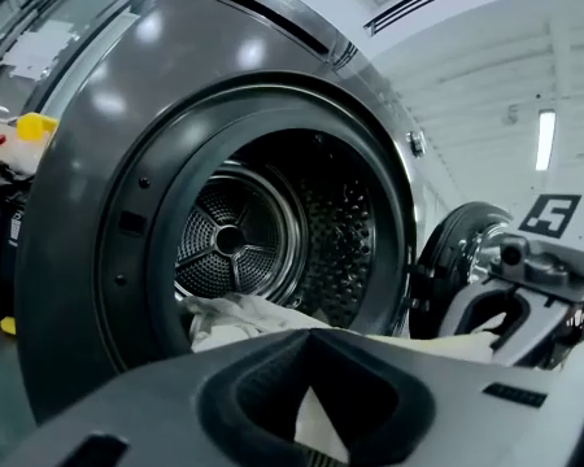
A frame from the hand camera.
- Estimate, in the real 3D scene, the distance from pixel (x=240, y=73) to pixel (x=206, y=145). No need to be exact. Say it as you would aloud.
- eight centimetres
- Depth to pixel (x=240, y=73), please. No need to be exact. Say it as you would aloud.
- fourteen centimetres
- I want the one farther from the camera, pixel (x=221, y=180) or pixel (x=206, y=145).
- pixel (x=221, y=180)
